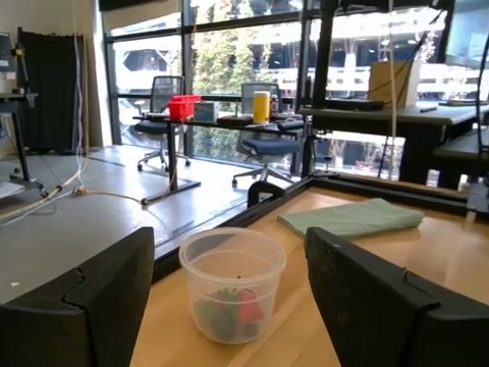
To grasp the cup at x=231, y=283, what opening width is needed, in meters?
0.087
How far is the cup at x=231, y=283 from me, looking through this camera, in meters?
0.287
